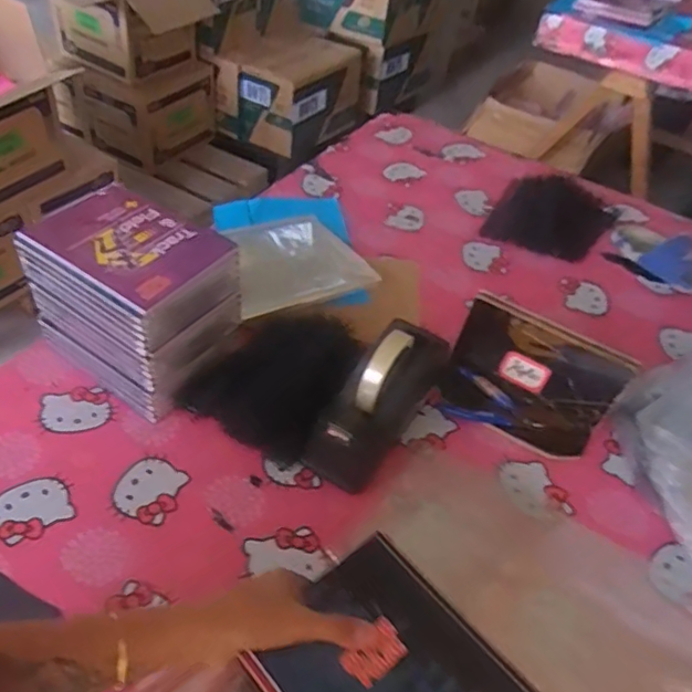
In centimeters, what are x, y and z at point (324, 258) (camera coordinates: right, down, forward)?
(-3.5, -12.6, 94.4)

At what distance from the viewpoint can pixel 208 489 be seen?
671mm

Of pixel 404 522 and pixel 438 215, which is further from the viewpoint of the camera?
pixel 438 215

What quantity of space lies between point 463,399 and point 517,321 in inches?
4.57

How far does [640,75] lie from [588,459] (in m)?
1.753

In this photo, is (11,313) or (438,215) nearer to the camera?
(438,215)

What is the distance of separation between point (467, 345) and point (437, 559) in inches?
10.88

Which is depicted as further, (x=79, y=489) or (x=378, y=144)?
(x=378, y=144)

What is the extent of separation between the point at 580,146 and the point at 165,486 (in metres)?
2.246

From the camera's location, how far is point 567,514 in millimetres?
719

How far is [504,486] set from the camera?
2.418 feet

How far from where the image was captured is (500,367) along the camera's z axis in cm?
81.7

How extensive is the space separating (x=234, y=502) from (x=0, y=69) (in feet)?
5.952

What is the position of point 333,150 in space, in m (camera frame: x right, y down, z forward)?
(-0.030, -0.372, 1.263)

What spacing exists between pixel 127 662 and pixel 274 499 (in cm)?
28.7

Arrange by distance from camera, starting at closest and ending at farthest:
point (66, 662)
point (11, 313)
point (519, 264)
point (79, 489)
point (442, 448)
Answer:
1. point (66, 662)
2. point (79, 489)
3. point (442, 448)
4. point (519, 264)
5. point (11, 313)

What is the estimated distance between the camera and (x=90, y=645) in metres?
0.384

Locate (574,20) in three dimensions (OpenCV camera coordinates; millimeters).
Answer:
(687, -981, 2123)

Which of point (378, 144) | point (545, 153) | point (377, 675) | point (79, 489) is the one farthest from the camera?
point (545, 153)

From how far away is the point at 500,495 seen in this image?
728mm

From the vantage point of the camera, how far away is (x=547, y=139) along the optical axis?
240.5 centimetres

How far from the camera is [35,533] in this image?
23.69 inches

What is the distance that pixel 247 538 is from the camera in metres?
0.630
